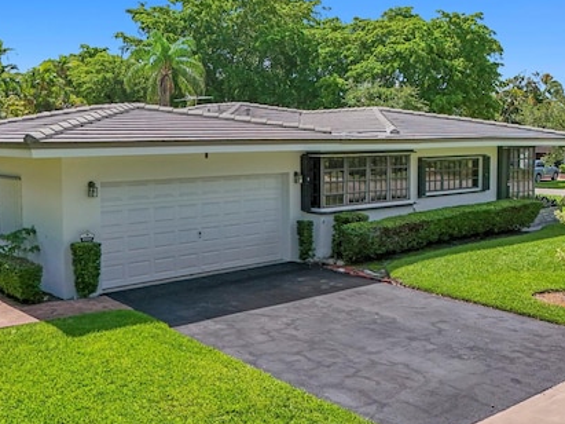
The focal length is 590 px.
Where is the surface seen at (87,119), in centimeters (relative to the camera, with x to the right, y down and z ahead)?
(-396, -188, 1176)

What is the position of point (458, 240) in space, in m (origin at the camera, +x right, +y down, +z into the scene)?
(5.10, 0.79, 17.58)

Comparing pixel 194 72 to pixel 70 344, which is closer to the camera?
pixel 70 344

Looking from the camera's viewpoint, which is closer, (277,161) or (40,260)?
(40,260)

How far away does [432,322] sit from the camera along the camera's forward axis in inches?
389

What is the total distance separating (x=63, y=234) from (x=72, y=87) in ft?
111

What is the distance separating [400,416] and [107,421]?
3.02m

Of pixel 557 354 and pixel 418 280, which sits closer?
pixel 557 354

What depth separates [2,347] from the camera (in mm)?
8060

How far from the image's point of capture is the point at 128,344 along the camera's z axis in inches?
325

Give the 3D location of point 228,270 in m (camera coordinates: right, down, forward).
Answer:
(-1.23, 1.31, 13.54)

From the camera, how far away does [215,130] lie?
12748mm

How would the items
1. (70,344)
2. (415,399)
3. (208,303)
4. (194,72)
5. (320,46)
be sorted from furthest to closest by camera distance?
(320,46) > (194,72) > (208,303) > (70,344) > (415,399)

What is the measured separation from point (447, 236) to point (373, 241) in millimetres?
3415

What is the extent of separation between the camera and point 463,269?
44.3 feet

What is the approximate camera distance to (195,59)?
32.7 meters

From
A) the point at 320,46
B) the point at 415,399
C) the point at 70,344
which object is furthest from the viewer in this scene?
the point at 320,46

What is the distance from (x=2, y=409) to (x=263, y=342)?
12.2ft

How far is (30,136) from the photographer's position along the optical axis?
951 cm

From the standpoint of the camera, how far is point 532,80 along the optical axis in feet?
251

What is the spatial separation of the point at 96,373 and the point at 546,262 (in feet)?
35.9

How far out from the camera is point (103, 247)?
11.5m

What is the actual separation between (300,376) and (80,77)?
35566 millimetres
